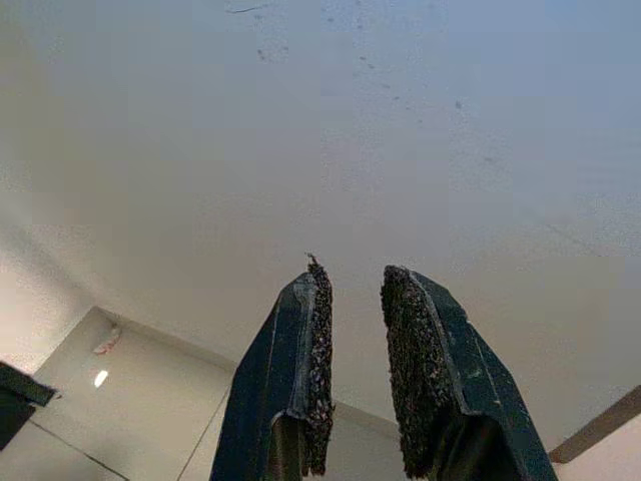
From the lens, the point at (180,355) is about 77.9 centimetres away.
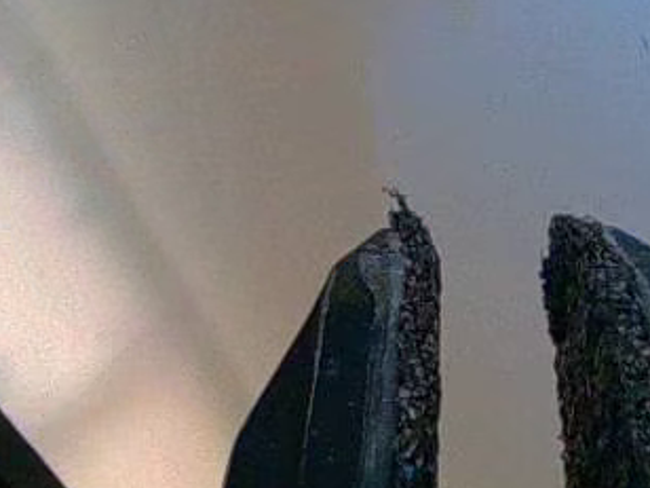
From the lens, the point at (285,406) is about 8.1 centimetres away.
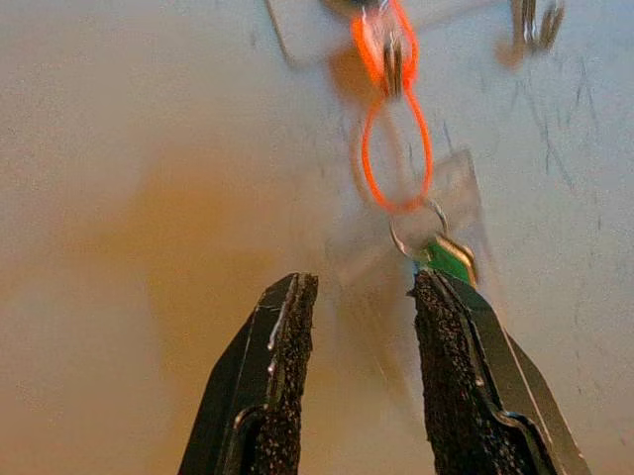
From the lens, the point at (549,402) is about 6.6 centimetres away.
